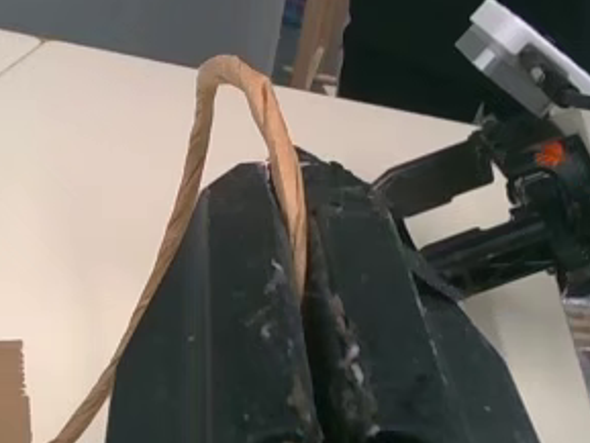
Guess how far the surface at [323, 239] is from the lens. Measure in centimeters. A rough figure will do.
7
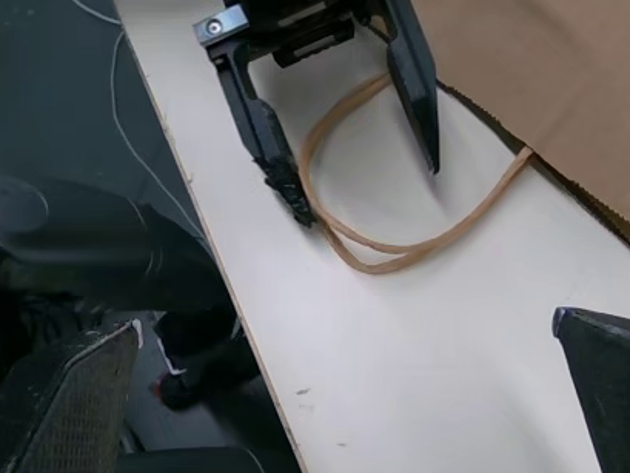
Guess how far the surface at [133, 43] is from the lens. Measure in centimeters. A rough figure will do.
31
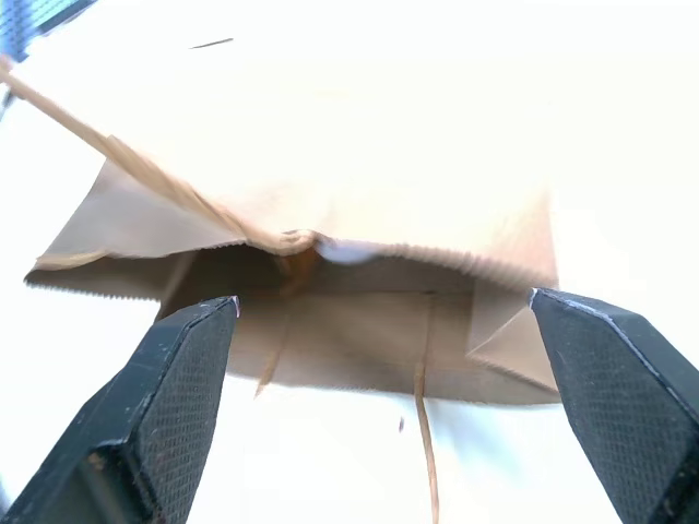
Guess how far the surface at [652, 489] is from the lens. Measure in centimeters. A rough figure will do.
6
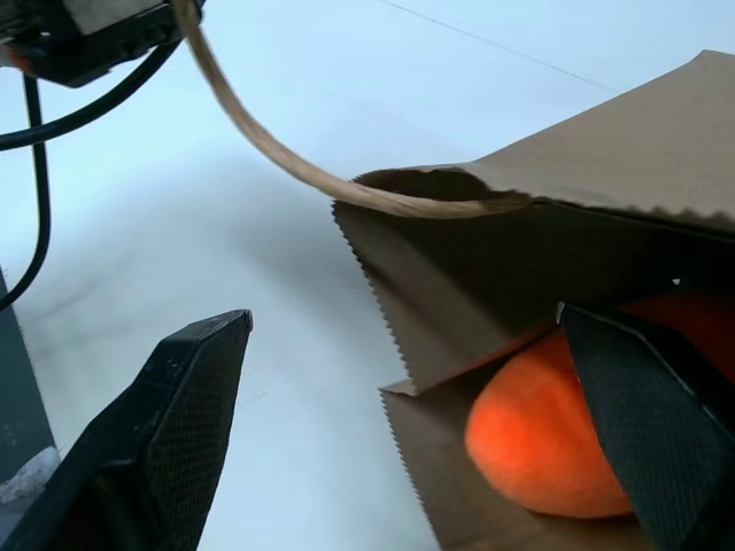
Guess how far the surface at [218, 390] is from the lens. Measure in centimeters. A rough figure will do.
8
